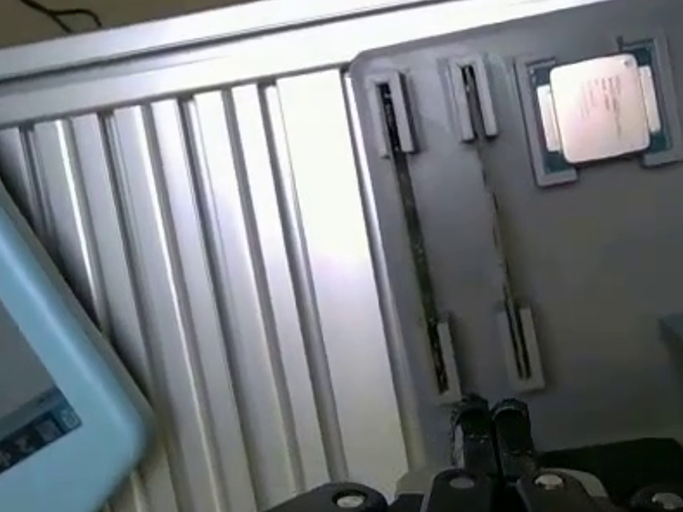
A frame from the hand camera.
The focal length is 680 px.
* **the square silver processor located at <597, 96> camera distance:** 0.288 metres
* **the square silver processor located at <597, 96> real width:** 0.044 metres
